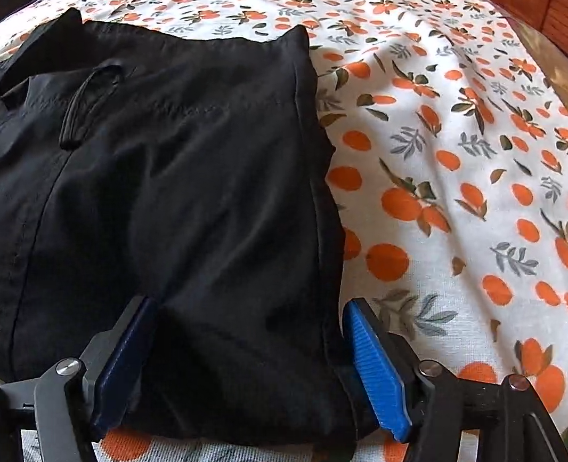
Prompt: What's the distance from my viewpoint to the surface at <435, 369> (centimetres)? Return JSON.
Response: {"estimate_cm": 7.6}

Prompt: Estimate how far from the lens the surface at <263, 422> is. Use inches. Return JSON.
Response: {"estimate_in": 3.8}

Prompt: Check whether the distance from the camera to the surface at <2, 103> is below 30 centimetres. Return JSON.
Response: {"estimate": true}

